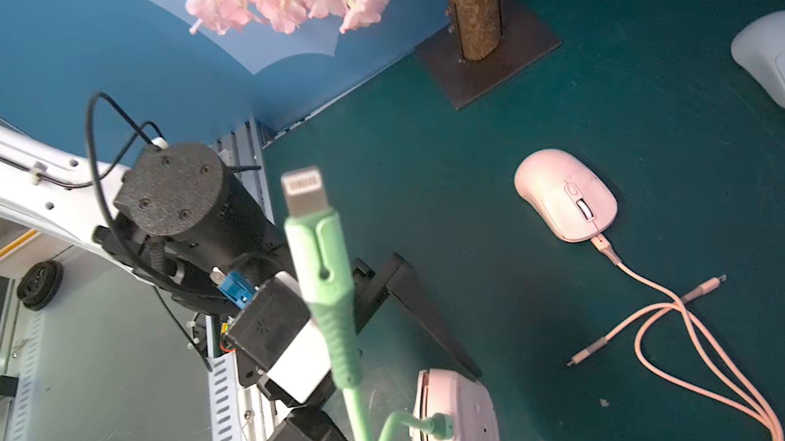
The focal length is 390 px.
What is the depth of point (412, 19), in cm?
59.4
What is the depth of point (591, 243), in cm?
38.5
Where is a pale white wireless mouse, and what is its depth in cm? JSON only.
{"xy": [560, 187], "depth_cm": 38.4}
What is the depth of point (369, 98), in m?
0.591
